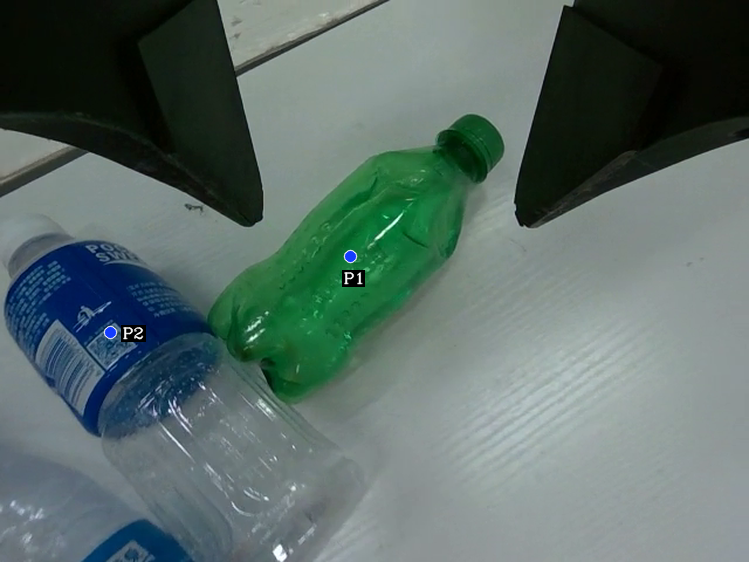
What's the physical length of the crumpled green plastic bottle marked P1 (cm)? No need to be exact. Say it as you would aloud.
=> Sixteen centimetres.
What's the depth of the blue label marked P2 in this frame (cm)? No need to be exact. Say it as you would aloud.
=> Seventeen centimetres.
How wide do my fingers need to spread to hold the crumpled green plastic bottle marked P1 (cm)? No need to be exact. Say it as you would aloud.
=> Six centimetres.
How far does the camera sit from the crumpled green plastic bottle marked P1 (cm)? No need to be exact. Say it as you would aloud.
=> Twenty centimetres.
